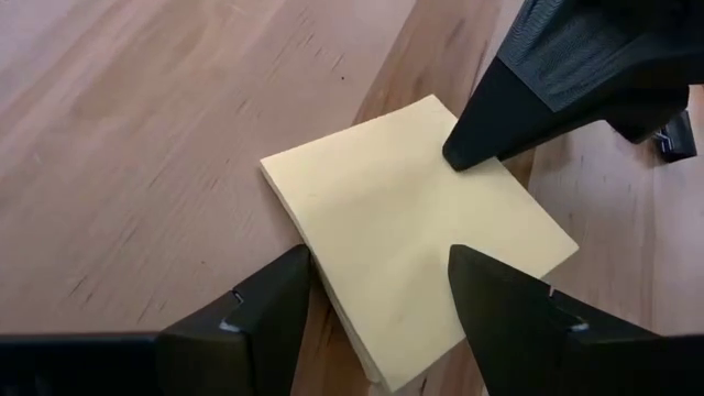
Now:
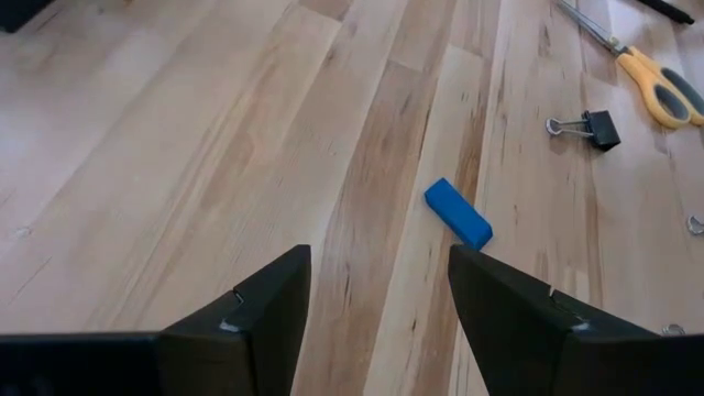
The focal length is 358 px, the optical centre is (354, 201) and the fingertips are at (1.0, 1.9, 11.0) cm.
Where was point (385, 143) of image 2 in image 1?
[419, 84]
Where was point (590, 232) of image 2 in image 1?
[642, 261]
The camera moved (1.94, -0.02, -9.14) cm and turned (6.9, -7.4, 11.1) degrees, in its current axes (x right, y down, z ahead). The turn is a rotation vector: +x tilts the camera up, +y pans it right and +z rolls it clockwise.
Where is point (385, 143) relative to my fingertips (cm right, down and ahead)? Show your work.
In image 1: (419, 84)
Lens distortion: small
With the camera's turn undone = (419, 84) rotated by (-6.9, 7.4, -11.1) degrees = (445, 113)
Disparity in x = 445 − 385 = 60 px
Pixels from centre = 445 − 354 = 91 px
Depth = (focal length × move right − pixels from centre × move ahead) ÷ disparity = (358 × 1.94 − 91 × (-9.14)) ÷ 60 = (694.52 − (-831.74)) ÷ 60 = 1526.26 ÷ 60 = 25.4 cm
Right of the camera = (x − centre x) × depth ÷ focal length = (385 − 354) × 25.4 ÷ 358 = 2.2 cm
Down from the camera = (y − centre y) × depth ÷ focal length = (143 − 201) × 25.4 ÷ 358 = -4.1 cm
From the fingertips = (right, down, depth) − fingertips = (2.2, -4.1, 25.4) − (1.0, 1.9, 11.0) = (1.2, -6.0, 14.4) cm
Between the fingers? no
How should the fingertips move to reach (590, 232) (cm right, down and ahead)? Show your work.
In image 1: (642, 261)
Lens distortion: small
With the camera's turn undone = (642, 261) rotated by (-6.9, 7.4, -11.1) degrees = (747, 246)
Disparity in x = 747 − 590 = 157 px
Pixels from centre = 747 − 354 = 393 px
Depth = (focal length × move right − pixels from centre × move ahead) ÷ disparity = (358 × 1.94 − 393 × (-9.14)) ÷ 157 = (694.52 − (-3592.02)) ÷ 157 = 4286.54 ÷ 157 = 27.3 cm
Right of the camera ≈ 18.2 cm
Down from the camera ≈ 2.4 cm
From the fingertips = (right, down, depth) − fingertips = (18.2, 2.4, 27.3) − (1.0, 1.9, 11.0) = (17.2, 0.5, 16.3) cm
Between the fingers? no
